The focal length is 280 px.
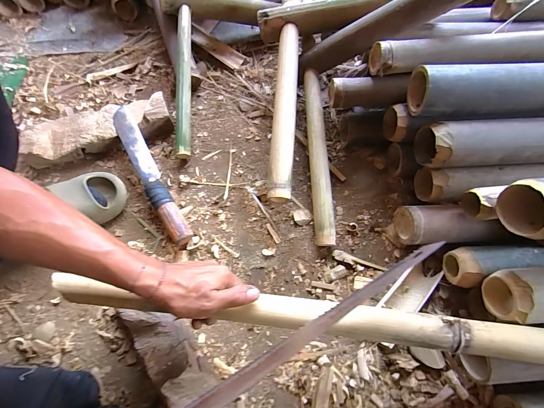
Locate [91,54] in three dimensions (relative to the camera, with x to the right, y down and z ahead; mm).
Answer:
(-466, -384, 711)

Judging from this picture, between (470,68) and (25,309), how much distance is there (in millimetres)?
806

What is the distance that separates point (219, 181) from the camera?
22.25 inches

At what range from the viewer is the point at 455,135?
413mm

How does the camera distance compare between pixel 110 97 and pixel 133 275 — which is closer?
pixel 133 275

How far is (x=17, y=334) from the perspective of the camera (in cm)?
44.5

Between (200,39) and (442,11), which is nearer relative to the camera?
(442,11)

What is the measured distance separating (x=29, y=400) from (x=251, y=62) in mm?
756

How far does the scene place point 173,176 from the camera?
578mm

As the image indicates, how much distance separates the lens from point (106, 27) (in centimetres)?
71.2

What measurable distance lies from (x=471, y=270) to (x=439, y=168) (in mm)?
168

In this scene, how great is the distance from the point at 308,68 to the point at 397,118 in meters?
0.218

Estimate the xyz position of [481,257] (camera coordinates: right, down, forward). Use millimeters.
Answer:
(320, 82, 420)

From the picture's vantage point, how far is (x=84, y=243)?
0.924 feet

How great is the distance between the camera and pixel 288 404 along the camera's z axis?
0.404m

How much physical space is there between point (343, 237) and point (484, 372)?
0.268 metres

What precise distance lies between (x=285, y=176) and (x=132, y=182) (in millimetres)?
322

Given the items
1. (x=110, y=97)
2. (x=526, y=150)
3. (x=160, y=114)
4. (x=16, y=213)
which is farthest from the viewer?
(x=110, y=97)

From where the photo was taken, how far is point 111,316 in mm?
451

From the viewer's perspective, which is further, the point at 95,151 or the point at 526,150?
the point at 95,151

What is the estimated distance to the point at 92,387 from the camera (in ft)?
1.332

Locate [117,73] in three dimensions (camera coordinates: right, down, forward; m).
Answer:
(-0.381, -0.323, 0.680)

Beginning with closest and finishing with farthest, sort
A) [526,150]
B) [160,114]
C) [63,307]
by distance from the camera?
[526,150]
[63,307]
[160,114]
